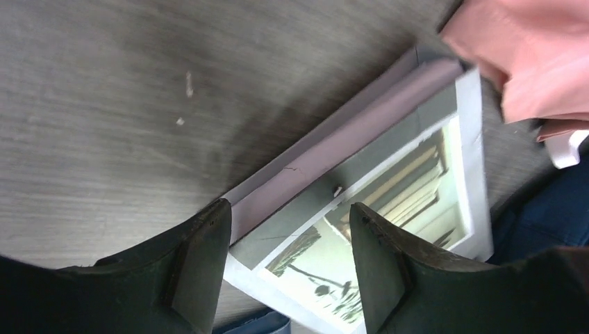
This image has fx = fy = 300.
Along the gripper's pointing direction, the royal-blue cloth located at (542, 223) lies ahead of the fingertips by 70 mm.
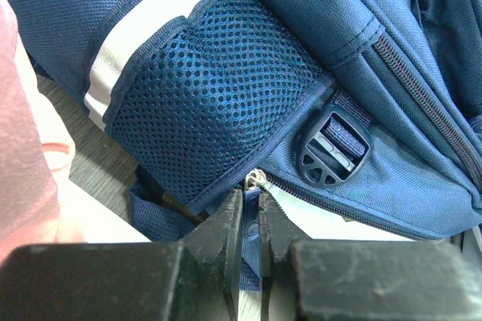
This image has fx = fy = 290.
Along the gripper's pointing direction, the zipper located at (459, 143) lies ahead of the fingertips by 21 mm.
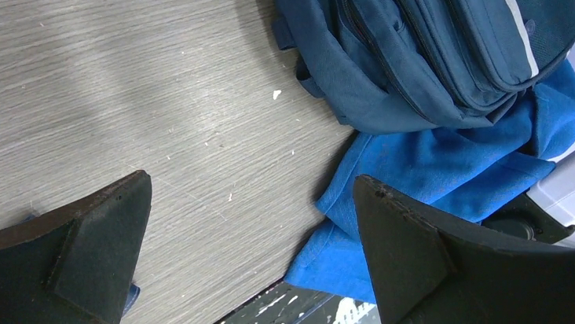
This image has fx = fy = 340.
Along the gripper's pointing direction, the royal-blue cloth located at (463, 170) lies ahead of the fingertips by 117 mm.
